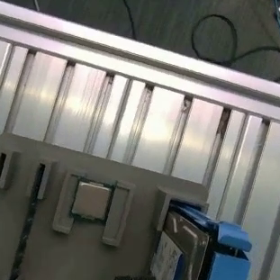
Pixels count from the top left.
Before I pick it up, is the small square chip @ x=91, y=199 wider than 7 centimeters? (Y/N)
N
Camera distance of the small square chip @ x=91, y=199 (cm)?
32.9 centimeters
